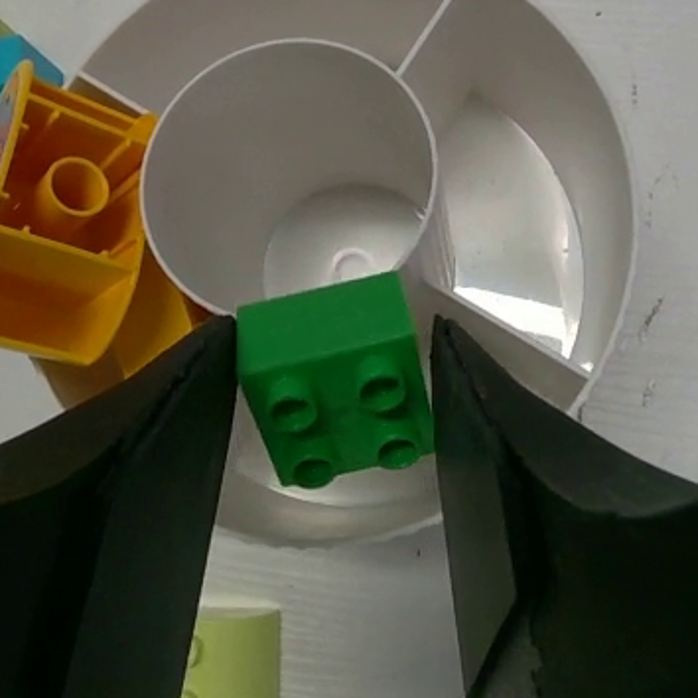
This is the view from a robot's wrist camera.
[request] Determine if the round white divided bowl @ (397, 22) is positioned left of the end effector. Return a boolean.
[reply] false
[request] How far does the hand need to go straight ahead to be even with the round white divided bowl @ (397, 22)? Roughly is fine.
[reply] 9 cm
[request] Can you tell how far the green brick @ (332, 379) is from the camera? Roughly is fine.
[reply] 14 cm
